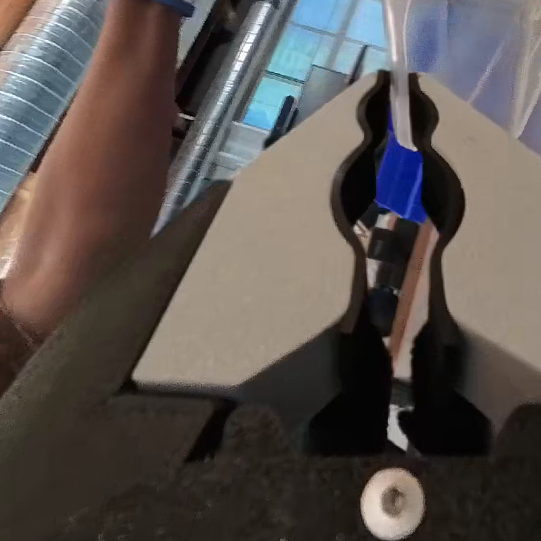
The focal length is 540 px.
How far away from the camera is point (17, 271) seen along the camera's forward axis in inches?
18.59

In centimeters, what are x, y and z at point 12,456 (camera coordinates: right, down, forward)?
(-2.5, 1.7, 7.2)

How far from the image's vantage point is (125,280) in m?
0.09

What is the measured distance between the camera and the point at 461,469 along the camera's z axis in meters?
0.06

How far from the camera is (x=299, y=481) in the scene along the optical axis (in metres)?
0.06

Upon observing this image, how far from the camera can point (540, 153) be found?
221 mm

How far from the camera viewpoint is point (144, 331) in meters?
0.08

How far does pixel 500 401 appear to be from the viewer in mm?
70

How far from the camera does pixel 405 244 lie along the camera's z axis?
1025mm

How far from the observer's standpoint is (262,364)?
72 millimetres
